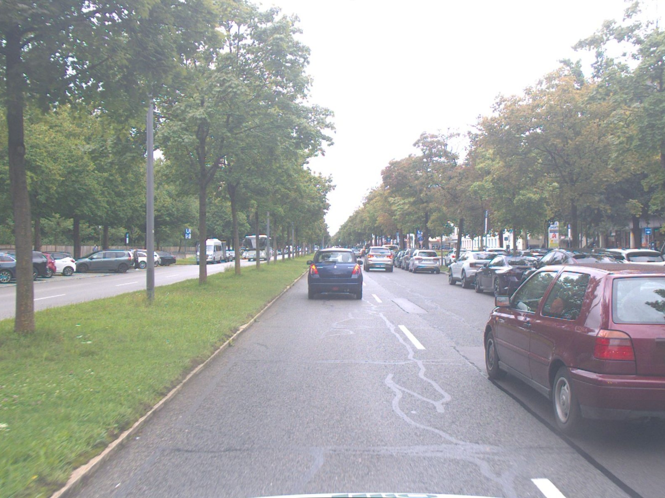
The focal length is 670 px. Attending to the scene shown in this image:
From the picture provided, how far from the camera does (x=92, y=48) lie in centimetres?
714

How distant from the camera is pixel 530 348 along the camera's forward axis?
6669 millimetres

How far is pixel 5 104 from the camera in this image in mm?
8312

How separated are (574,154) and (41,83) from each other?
18.7m

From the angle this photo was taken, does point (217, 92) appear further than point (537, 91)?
No

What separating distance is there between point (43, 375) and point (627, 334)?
5.76 m

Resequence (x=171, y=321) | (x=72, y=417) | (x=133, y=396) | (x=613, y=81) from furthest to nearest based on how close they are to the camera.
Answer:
(x=613, y=81) > (x=171, y=321) > (x=133, y=396) > (x=72, y=417)

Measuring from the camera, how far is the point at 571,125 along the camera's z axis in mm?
21960

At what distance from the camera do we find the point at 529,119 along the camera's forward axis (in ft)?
73.5

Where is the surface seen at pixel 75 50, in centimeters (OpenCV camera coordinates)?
(-319, -235, 840)

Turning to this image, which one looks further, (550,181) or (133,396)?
(550,181)

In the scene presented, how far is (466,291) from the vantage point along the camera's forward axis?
81.3 feet

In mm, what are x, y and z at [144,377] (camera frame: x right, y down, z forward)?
(-1924, 1256, 6918)

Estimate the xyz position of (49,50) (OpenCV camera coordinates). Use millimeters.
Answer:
(-2984, -1994, 7146)

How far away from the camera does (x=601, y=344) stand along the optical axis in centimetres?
506

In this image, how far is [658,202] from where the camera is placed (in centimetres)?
1597

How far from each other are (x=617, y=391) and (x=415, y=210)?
53.1m

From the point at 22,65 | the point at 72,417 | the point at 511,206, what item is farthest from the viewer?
the point at 511,206

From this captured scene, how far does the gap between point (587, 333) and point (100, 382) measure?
4.55m

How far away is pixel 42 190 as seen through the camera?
43310mm

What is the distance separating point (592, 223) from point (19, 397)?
57011mm

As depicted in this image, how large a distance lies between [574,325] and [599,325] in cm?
41

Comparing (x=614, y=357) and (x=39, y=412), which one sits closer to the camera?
(x=614, y=357)
